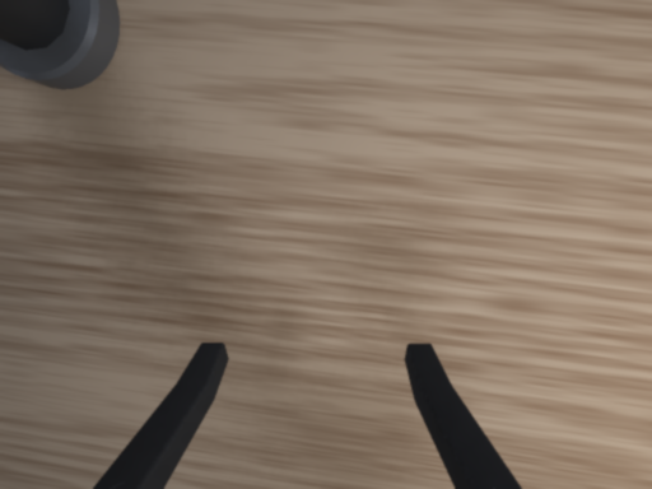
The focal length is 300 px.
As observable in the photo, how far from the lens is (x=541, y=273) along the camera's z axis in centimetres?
20.5

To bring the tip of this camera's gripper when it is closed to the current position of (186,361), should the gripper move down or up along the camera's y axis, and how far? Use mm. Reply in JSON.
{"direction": "down", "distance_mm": 52}

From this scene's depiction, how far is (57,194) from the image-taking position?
221mm

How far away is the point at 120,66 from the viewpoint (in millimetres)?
204

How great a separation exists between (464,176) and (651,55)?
0.128 metres

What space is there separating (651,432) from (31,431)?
0.496 metres

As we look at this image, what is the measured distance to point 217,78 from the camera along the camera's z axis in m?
0.201

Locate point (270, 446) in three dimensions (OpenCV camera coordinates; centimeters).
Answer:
(-4.5, 16.5, 24.2)

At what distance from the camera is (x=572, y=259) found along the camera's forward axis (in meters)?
0.202

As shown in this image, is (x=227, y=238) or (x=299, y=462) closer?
(x=227, y=238)

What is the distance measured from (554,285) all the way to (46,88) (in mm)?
383

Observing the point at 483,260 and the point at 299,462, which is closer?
the point at 483,260

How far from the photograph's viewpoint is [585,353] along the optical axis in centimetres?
21.1

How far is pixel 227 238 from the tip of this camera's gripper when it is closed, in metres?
0.133

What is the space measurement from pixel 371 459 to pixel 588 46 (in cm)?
32.4

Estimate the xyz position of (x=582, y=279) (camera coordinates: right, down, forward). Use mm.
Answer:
(177, 24, 204)

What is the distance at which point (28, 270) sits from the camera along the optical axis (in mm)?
233

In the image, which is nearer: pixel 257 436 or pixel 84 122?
pixel 84 122

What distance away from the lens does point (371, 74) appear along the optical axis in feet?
0.634

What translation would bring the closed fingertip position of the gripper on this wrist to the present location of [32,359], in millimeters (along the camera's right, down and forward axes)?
(-239, 54, 133)

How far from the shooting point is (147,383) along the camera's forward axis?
0.241m

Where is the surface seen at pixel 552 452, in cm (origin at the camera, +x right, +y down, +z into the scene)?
(17.2, 15.8, 22.5)

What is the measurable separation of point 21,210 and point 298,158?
0.217m

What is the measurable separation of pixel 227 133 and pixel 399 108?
0.118 m

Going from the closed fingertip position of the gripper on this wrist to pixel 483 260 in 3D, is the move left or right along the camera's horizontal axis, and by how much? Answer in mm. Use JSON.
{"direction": "right", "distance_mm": 114}
